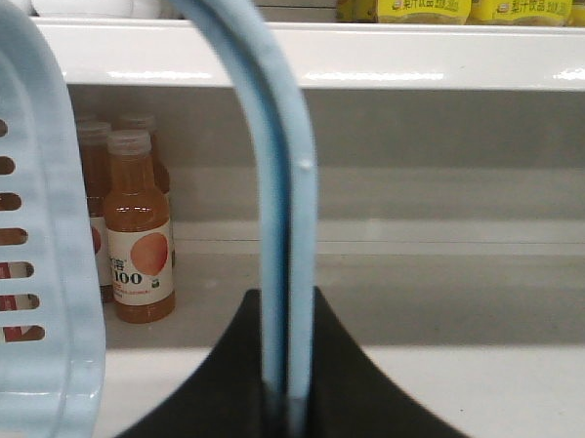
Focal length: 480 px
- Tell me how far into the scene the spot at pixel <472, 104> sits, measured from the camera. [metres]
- approx. 0.580 m
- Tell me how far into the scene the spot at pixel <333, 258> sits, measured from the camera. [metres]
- approx. 0.642 m
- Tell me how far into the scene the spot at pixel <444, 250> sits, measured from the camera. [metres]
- approx. 0.658 m
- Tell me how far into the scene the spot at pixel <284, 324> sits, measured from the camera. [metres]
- approx. 0.084 m
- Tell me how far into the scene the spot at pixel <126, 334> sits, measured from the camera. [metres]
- approx. 0.499 m
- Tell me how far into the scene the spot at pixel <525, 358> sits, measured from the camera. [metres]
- approx. 0.476 m
